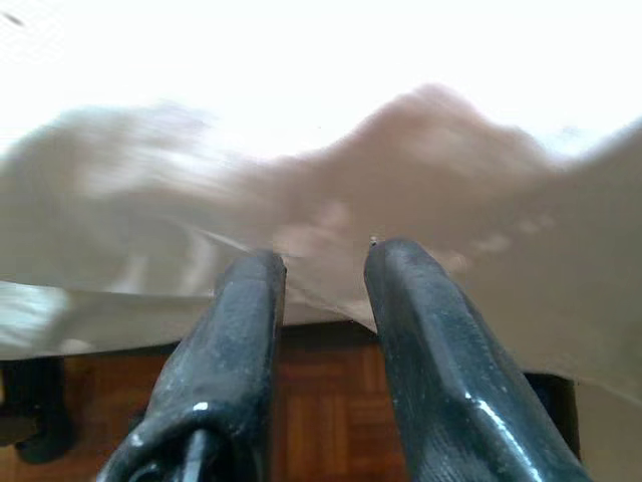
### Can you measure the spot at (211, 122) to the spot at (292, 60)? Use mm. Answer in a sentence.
The distance of the spot at (211, 122) from the spot at (292, 60) is about 32 mm.

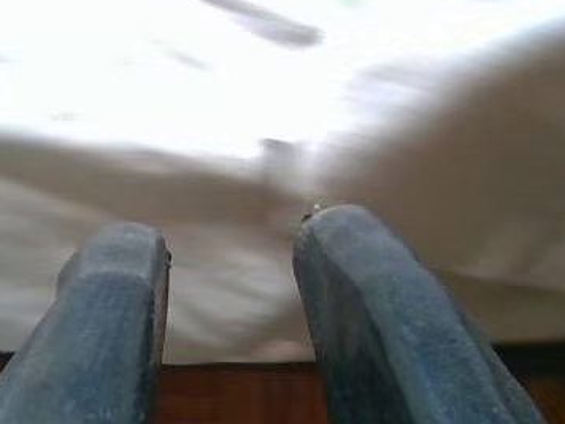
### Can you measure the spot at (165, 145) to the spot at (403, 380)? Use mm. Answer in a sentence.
The distance of the spot at (165, 145) from the spot at (403, 380) is about 163 mm.

